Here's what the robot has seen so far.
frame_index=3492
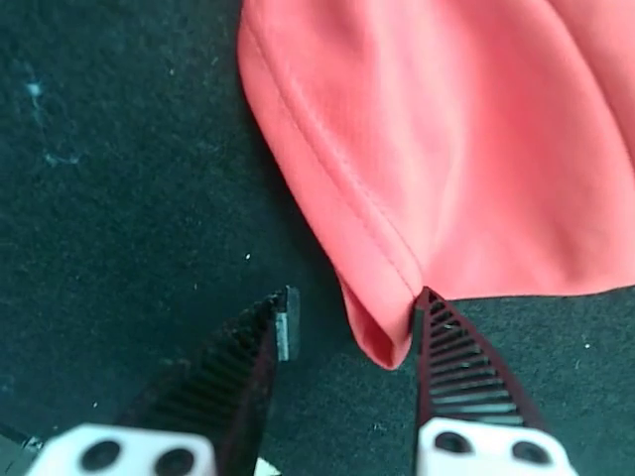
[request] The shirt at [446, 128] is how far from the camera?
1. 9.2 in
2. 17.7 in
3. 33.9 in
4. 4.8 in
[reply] 4
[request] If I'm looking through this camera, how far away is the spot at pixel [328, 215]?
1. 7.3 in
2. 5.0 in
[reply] 2
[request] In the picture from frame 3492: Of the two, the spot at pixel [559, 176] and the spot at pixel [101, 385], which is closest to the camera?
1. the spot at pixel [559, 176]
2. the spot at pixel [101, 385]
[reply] 1
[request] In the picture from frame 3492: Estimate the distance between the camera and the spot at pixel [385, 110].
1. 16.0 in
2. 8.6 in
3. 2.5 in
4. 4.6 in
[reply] 4
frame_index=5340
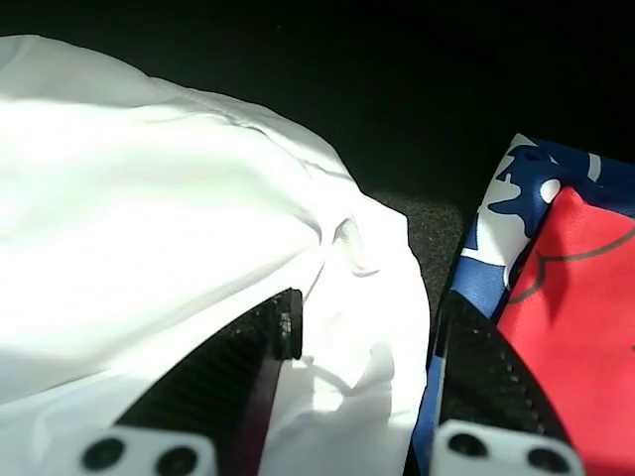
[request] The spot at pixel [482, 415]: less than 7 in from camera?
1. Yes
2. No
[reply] 1
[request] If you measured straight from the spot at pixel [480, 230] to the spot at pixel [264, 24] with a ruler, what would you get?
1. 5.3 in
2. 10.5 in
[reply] 1
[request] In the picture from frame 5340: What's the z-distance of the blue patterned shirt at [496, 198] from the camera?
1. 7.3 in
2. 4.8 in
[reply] 1
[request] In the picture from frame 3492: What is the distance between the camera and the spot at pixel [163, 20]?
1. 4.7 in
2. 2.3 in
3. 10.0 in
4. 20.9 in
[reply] 1
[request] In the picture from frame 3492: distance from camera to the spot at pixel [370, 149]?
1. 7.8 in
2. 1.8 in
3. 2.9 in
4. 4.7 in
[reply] 4
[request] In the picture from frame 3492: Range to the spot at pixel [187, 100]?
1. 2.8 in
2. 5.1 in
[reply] 2
